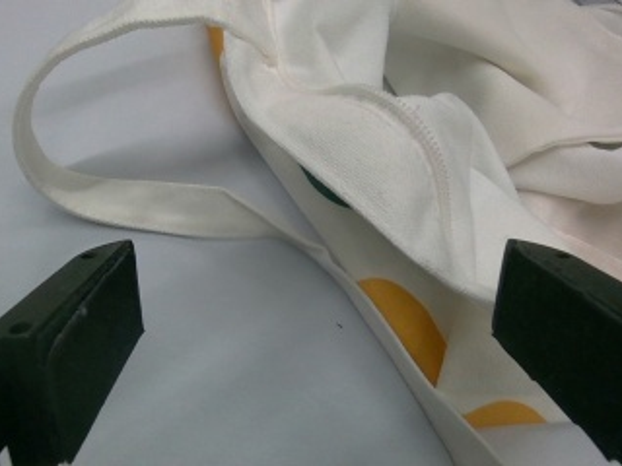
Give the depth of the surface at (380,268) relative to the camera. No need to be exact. 19 cm.
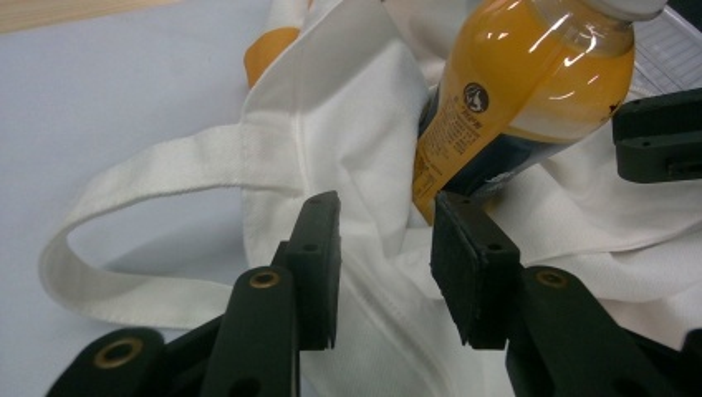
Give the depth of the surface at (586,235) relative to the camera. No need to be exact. 17 cm.
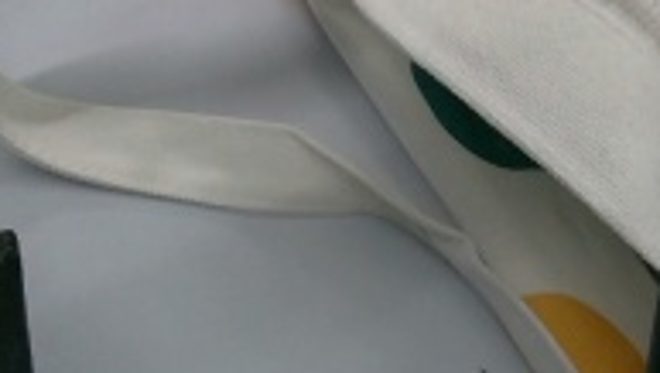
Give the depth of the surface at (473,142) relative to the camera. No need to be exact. 20 cm.
